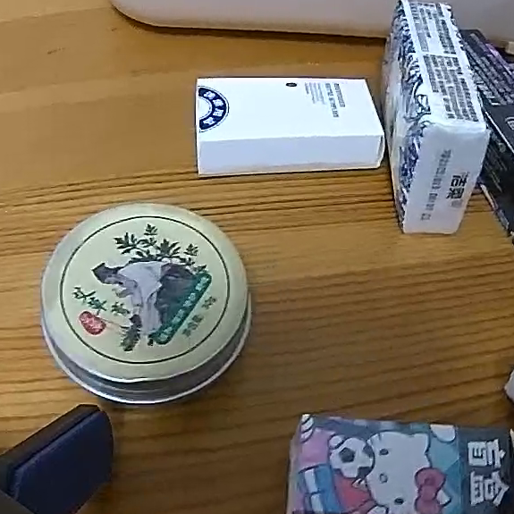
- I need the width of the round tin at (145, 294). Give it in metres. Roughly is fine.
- 0.05 m, roughly.
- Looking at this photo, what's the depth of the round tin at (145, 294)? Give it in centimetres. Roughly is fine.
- About 16 cm from the camera.
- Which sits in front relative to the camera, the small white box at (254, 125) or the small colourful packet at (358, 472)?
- The small colourful packet is closer.
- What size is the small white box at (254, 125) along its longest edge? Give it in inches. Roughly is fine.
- 2 in.
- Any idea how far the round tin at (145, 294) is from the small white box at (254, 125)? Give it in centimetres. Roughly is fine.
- Around 7 cm, point to point.
